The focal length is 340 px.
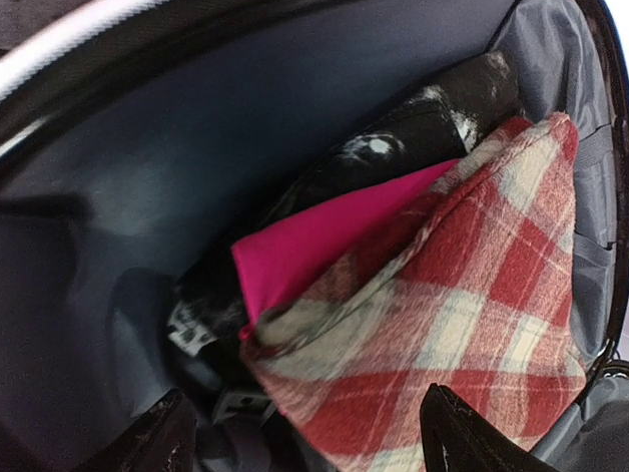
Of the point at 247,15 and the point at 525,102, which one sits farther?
the point at 525,102

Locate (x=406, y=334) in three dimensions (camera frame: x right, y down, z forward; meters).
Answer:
(0.038, 0.041, 0.135)

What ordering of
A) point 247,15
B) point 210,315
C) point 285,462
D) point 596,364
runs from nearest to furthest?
point 247,15 < point 210,315 < point 285,462 < point 596,364

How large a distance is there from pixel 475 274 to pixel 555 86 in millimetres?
182

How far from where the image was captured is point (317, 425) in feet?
0.420

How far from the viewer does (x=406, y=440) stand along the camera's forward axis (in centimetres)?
15.1

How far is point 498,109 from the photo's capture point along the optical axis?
179 mm

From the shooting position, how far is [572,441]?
0.265 meters

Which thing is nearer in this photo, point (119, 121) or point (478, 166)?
point (119, 121)

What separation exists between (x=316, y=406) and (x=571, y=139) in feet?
0.623

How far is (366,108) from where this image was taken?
16.6cm

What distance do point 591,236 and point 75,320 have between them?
378 millimetres

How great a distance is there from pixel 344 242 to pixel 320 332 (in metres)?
0.041

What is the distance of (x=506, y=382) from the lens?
19.6 centimetres

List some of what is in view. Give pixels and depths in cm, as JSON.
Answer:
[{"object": "plaid cloth", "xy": [465, 325], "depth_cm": 16.3}]

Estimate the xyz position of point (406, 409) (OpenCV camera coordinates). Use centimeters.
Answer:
(4.5, 8.4, 14.8)

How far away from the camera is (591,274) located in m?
0.264

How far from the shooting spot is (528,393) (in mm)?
199
